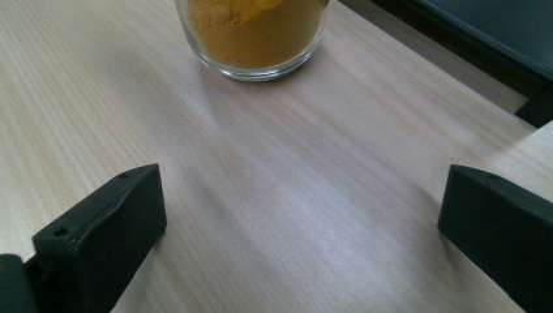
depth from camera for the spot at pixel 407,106 15.0 centimeters
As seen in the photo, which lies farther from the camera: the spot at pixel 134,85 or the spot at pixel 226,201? the spot at pixel 134,85
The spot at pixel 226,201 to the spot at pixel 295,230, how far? 3.2 centimeters
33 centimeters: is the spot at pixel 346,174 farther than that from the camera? no
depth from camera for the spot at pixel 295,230 11.8 centimeters
